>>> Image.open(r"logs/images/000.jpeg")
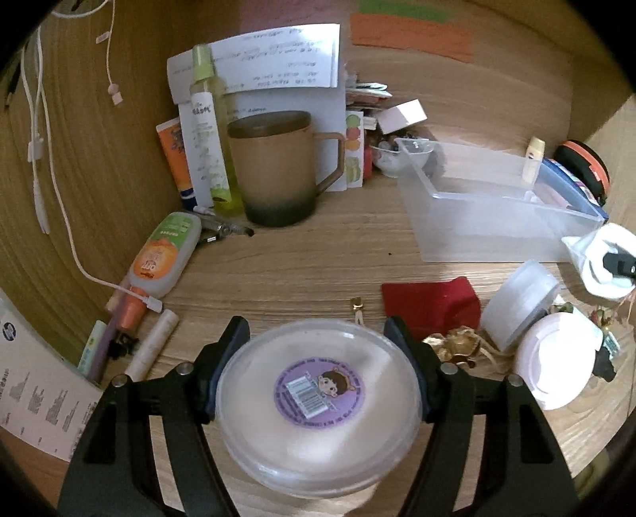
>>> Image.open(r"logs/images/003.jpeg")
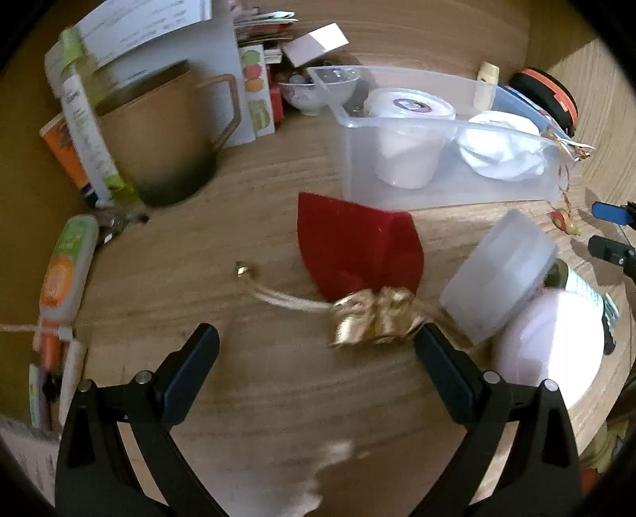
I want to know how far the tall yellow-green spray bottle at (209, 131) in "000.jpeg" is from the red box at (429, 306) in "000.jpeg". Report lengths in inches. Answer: Approximately 10.7 inches.
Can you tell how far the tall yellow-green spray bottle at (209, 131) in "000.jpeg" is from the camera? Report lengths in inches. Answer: Around 8.7 inches.
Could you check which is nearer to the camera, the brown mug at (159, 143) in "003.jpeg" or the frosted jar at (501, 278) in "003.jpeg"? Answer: The closer one is the frosted jar.
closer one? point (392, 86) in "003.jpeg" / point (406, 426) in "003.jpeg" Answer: Point (406, 426) in "003.jpeg", it seems.
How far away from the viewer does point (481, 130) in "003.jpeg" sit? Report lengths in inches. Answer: That's 4.3 inches.
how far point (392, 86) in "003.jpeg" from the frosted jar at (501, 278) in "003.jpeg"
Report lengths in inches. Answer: About 9.6 inches, straight-line.
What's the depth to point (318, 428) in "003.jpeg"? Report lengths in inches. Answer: That's 3.7 inches.
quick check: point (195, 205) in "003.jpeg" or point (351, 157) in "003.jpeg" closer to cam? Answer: Point (351, 157) in "003.jpeg", by the look of it.
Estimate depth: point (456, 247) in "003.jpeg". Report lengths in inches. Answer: The depth is 5.8 inches.
